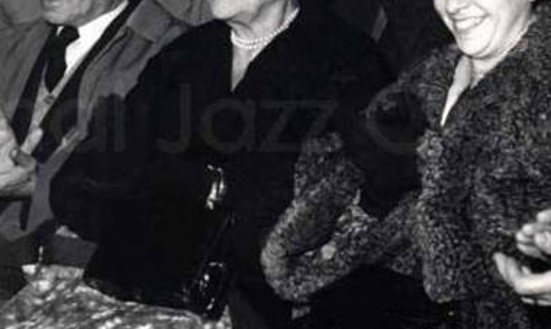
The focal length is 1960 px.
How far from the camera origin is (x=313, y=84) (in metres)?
5.99

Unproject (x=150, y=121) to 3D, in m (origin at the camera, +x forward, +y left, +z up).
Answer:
(6.11, 0.39, 0.14)

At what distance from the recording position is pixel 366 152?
19.2 feet

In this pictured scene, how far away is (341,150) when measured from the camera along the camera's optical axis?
592cm

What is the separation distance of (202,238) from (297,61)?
2.02 ft

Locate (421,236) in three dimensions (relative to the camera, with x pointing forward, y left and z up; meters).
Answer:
(5.70, -0.42, -0.21)

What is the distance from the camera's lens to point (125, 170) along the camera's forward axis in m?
6.09

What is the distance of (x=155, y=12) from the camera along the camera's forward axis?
6190 mm

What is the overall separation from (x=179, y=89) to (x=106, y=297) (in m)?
0.68

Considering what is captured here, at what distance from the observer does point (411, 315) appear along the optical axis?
18.8 ft

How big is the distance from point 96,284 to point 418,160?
1.09 m

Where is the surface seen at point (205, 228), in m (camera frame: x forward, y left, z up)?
(6.00, 0.21, -0.19)

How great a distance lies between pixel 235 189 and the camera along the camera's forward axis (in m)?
6.02

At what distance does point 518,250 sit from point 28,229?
5.15 feet

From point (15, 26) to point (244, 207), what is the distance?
963 millimetres

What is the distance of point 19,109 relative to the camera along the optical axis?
621cm

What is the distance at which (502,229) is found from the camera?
5.64 meters

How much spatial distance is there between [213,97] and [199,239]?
17.5 inches
